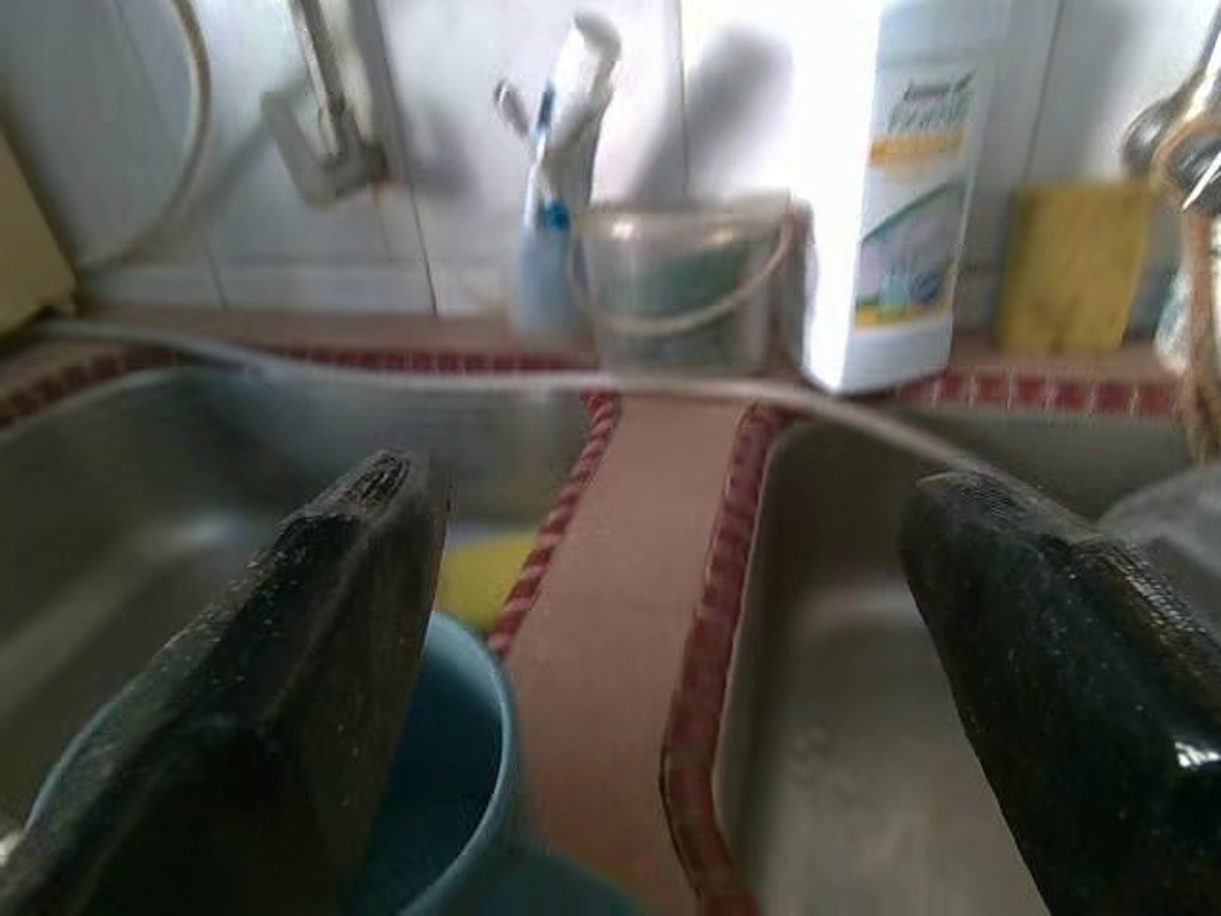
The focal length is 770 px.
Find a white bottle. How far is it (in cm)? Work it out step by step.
Location: (870, 329)
Edges: (810, 177), (968, 204)
Span in the image = √((968 − 810)² + (204 − 177)²) = 160 px
Actual span ≈ 7.8 cm
Depth = focal length × actual span ÷ span in the image = 770 × 7.8 ÷ 160 = 37.5 cm
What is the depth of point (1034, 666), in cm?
7.1
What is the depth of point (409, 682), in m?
0.085
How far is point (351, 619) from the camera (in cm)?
6.8
